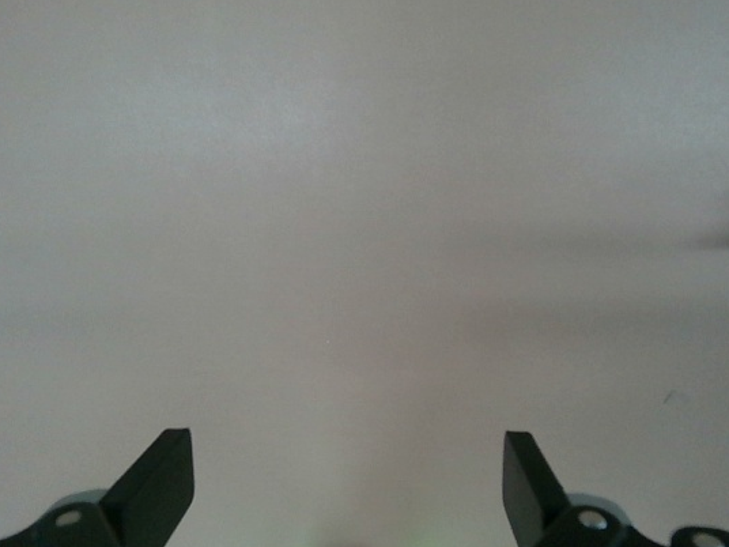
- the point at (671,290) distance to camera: 0.594 m
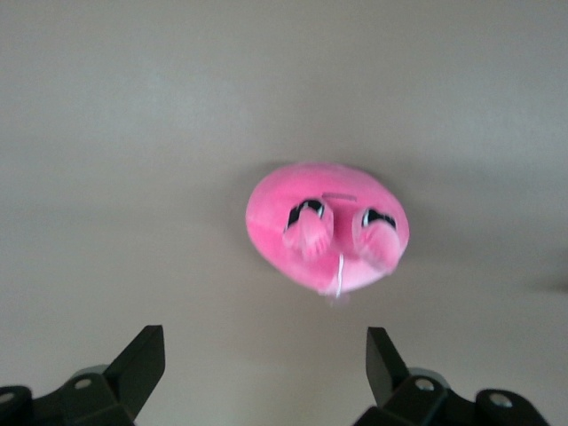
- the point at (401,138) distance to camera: 0.452 m
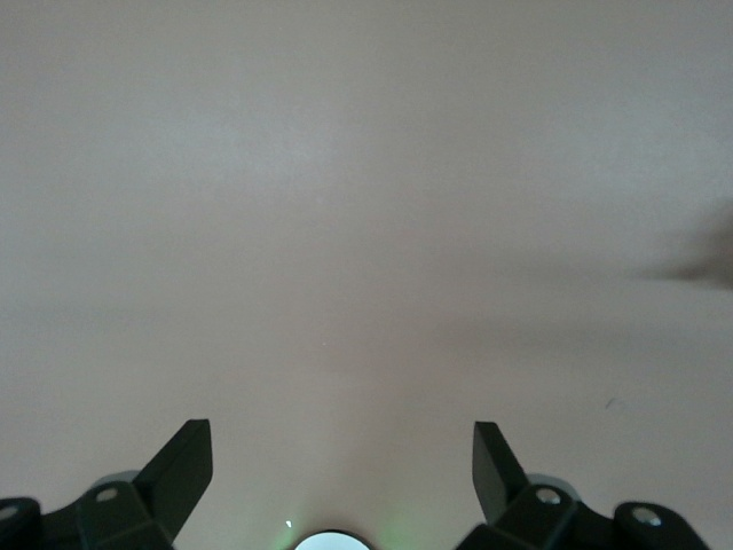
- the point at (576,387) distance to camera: 0.626 m
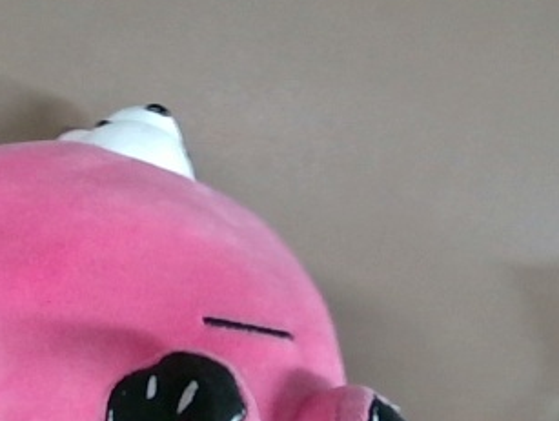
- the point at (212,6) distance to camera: 0.621 m
